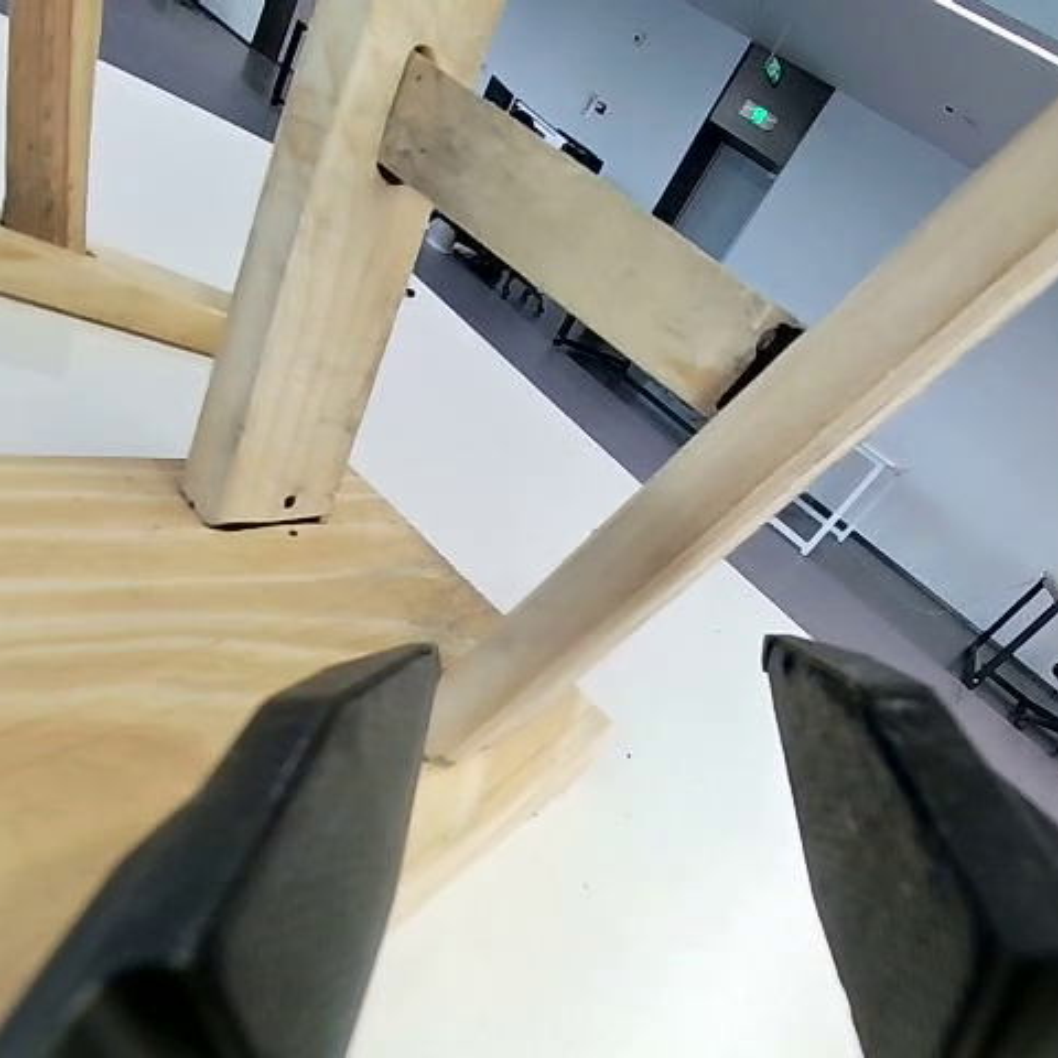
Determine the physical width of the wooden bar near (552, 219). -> 2.4 centimetres
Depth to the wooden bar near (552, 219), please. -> 13.6 centimetres
